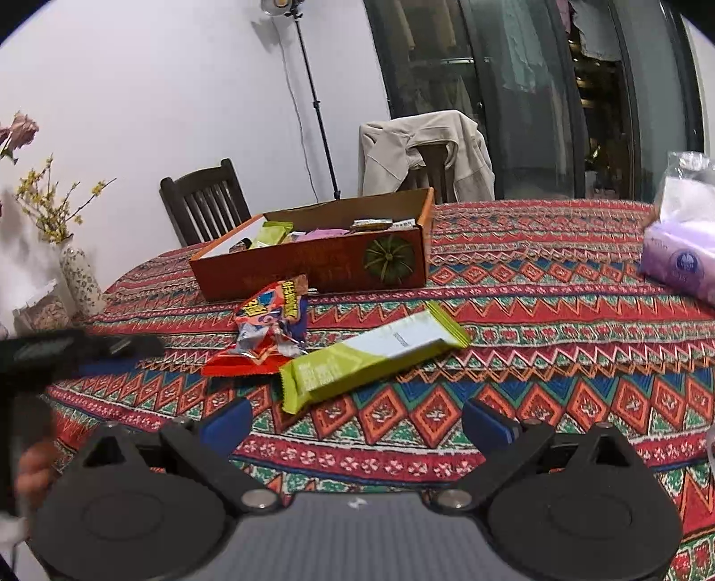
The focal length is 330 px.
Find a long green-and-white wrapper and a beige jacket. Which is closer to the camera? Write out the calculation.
Long green-and-white wrapper: at (324, 374), depth ≈ 24.0 cm
Beige jacket: at (388, 144), depth ≈ 118.6 cm
Depths: 24.0 < 118.6
Closer: long green-and-white wrapper
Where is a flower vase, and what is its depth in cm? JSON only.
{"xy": [85, 291], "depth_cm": 54.6}
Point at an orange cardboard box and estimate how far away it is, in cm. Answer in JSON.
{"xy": [388, 259], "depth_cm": 35.4}
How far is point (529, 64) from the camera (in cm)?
157.0
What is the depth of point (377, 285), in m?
0.377
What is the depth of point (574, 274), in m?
0.322
